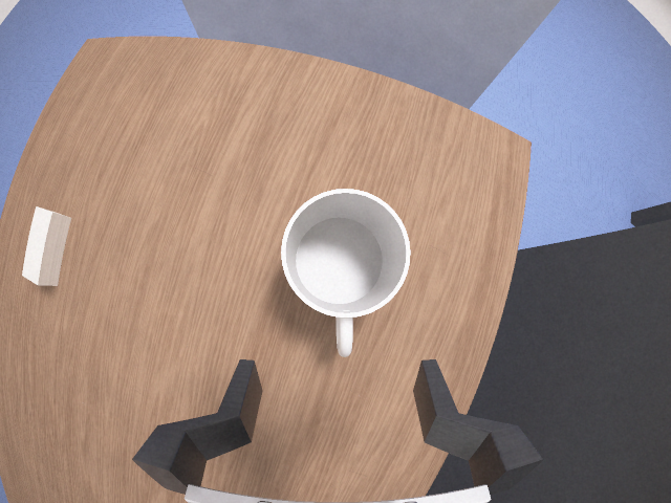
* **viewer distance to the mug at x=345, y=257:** 0.286 metres.
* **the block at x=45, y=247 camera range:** 0.239 metres.
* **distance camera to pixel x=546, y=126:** 1.085 metres.
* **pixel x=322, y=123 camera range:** 0.303 metres.
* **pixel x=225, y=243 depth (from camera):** 0.286 metres.
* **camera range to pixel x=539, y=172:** 1.055 metres.
